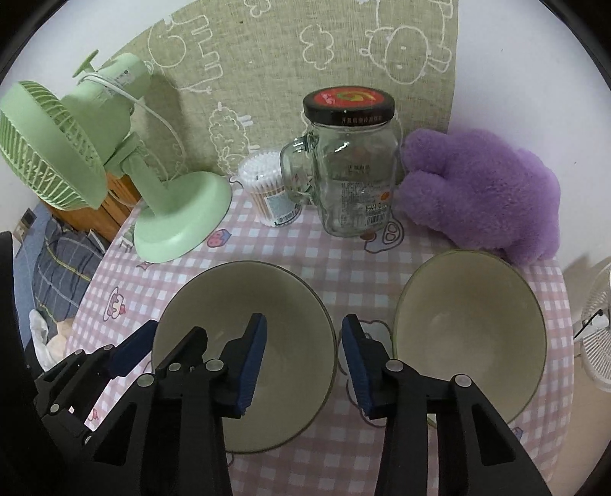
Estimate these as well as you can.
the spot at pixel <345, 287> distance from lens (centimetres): 22
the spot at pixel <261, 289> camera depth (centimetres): 16
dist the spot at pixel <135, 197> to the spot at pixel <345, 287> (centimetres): 48
